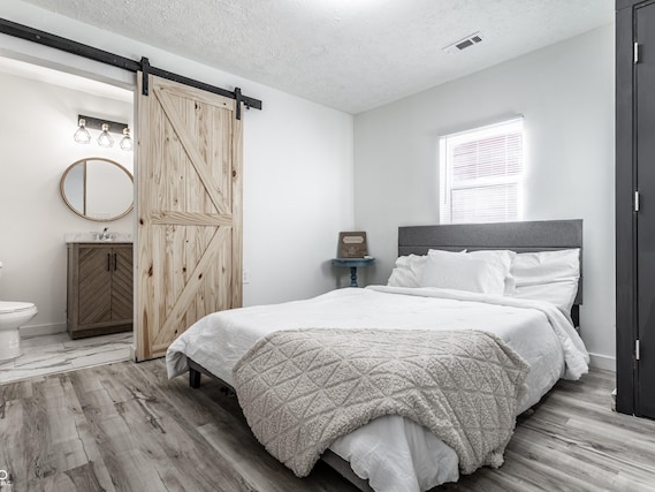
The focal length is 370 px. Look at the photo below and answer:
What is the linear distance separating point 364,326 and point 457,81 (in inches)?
116

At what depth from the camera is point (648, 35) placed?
6.43ft

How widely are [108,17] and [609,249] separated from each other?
4180 mm

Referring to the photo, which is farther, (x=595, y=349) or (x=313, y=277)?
(x=313, y=277)

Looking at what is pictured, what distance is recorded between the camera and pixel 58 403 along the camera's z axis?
92.1 inches

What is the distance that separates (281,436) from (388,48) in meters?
3.08

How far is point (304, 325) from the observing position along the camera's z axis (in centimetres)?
202

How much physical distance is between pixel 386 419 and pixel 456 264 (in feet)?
6.98

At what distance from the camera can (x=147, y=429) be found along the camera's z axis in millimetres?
1996

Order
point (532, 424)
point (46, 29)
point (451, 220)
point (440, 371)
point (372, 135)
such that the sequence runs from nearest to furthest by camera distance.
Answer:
point (440, 371) → point (532, 424) → point (46, 29) → point (451, 220) → point (372, 135)

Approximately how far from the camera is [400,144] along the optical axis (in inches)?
167

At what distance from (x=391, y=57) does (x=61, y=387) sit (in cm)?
368

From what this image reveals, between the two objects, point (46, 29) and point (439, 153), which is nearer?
point (46, 29)

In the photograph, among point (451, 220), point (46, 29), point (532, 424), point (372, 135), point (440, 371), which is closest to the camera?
point (440, 371)

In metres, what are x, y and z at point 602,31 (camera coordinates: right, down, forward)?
(2.13, -1.66, 2.75)

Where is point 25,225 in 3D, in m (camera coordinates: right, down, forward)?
(-3.18, -0.22, 4.04)

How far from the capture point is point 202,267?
350 centimetres

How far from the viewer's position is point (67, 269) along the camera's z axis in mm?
4253

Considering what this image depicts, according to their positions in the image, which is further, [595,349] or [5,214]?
[5,214]

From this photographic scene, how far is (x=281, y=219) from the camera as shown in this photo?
4.12m

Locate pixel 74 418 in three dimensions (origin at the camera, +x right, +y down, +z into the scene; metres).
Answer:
(-1.42, 0.97, 2.14)

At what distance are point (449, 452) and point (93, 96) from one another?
5.13 metres

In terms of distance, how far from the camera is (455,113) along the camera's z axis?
3710 mm
